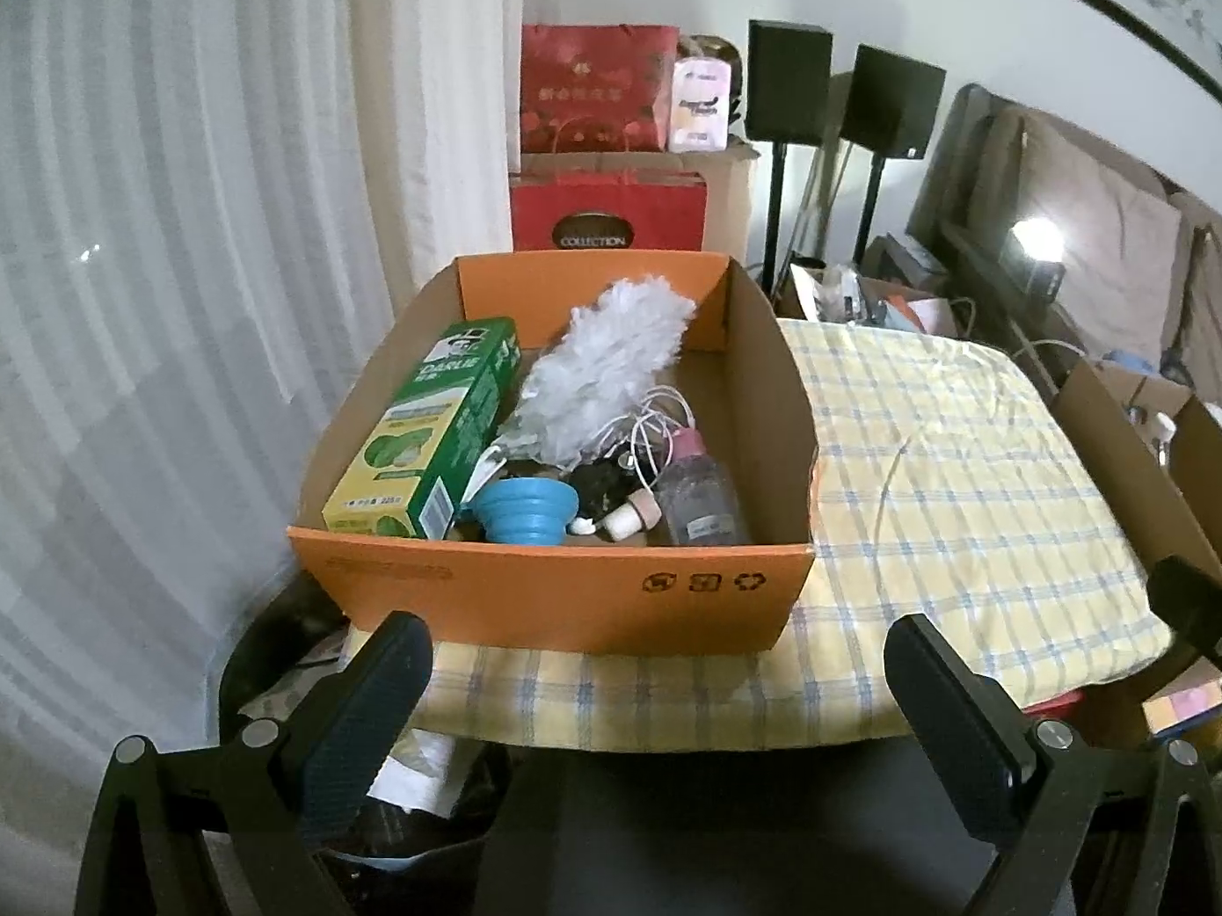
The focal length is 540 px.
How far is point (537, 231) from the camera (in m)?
0.723
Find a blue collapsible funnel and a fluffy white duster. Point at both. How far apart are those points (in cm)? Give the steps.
Blue collapsible funnel: pixel (526, 513), depth ≈ 27.7 cm
Fluffy white duster: pixel (600, 373), depth ≈ 34.5 cm
Offset across the image ≈ 9.0 cm
Depth offset = 34.5 - 27.7 = 6.8 cm
Straight-line distance = √(offset across the image² + depth offset²) = √(9.0² + 6.8²) = 11.3 cm
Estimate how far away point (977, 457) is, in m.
0.405
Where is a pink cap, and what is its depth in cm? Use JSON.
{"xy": [687, 444], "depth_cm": 35.0}
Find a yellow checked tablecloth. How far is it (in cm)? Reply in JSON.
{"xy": [952, 496], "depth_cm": 37.1}
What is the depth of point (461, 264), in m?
0.417
